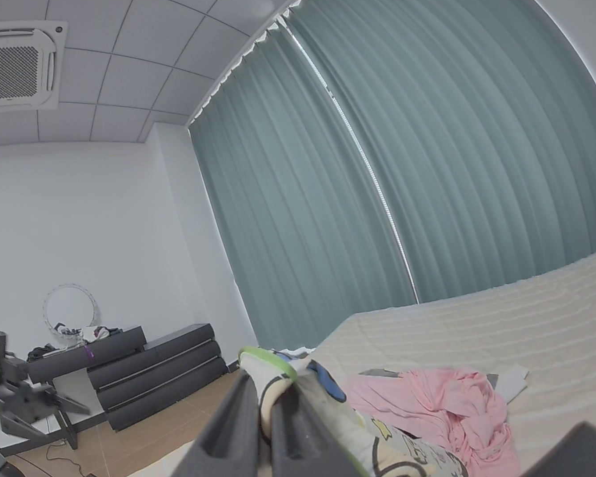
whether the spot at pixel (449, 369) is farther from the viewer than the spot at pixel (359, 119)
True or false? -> false
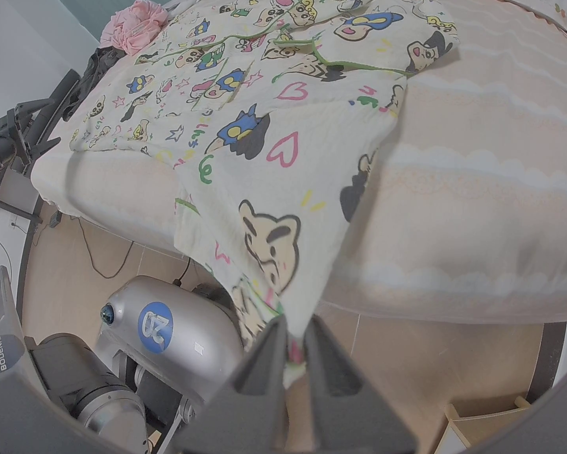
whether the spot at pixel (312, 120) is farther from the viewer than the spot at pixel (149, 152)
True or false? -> false
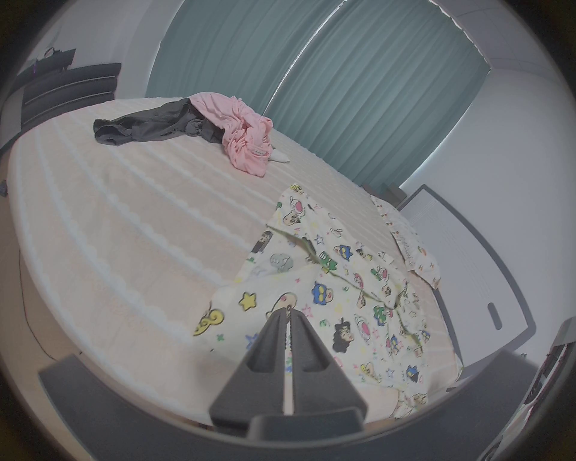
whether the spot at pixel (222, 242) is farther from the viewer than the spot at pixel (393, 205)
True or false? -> false
